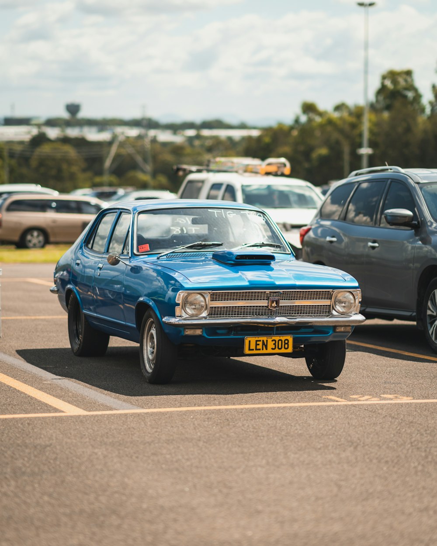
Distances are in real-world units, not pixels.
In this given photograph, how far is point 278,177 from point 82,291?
9.96 metres

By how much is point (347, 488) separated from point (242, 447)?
3.50ft

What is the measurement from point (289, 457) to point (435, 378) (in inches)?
135

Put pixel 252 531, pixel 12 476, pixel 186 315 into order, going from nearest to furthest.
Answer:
pixel 252 531
pixel 12 476
pixel 186 315

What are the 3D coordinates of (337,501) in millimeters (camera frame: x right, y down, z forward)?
(591, 1138, 5137)

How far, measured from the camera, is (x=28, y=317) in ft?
46.2

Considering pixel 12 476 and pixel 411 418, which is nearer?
pixel 12 476

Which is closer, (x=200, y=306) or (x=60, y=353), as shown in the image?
(x=200, y=306)

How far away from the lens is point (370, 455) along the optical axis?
6.11m

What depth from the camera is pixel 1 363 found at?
9.91 metres

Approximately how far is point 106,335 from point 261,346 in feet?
8.35

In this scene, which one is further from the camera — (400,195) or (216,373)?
(400,195)

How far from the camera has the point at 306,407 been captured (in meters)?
7.69

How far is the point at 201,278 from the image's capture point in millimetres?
8312

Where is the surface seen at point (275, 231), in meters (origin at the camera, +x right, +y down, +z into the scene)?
(0.55, -0.40, 9.95)

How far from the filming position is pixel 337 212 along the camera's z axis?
13.0m

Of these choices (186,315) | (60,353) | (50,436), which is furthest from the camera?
(60,353)

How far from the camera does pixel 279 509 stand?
4984 mm

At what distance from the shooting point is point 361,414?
742 centimetres

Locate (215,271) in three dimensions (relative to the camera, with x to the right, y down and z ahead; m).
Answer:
(-0.03, -0.01, 8.50)

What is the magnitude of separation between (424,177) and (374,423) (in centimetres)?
514

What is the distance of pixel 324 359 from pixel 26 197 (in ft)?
78.3

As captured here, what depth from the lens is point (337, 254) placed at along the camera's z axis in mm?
12617
